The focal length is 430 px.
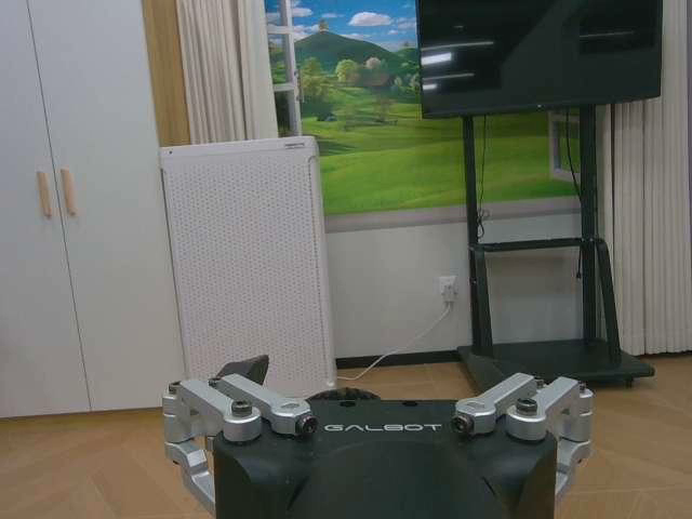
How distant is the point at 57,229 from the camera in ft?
5.284

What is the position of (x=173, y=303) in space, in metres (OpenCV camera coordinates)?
(-0.666, 0.148, 1.630)

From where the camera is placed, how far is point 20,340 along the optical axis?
5.447 ft

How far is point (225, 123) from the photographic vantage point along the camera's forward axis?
6.109 feet

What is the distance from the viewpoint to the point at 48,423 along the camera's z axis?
5.788ft

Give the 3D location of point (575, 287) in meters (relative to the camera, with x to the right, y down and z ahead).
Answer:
(1.126, 0.111, 2.095)

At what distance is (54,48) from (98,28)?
0.593ft

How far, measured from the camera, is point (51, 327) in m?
1.652

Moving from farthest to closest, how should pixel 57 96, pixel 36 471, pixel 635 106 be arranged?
1. pixel 635 106
2. pixel 57 96
3. pixel 36 471

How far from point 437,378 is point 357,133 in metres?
1.205

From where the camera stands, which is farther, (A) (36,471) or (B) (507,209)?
(B) (507,209)

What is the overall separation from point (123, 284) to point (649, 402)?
79.51 inches

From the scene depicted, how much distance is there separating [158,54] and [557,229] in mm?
1908

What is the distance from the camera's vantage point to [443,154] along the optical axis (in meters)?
2.027

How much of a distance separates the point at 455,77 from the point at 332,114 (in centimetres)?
58.5

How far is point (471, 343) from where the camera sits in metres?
2.139

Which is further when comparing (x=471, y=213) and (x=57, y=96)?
(x=471, y=213)

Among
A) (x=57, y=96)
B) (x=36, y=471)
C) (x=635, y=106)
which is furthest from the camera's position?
(x=635, y=106)

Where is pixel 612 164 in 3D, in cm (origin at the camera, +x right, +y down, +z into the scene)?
(119.5, -45.0, 190.9)

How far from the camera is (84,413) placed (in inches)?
71.71

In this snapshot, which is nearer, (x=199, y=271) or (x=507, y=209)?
(x=199, y=271)

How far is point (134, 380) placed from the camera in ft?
5.492

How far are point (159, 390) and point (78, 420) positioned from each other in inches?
19.70
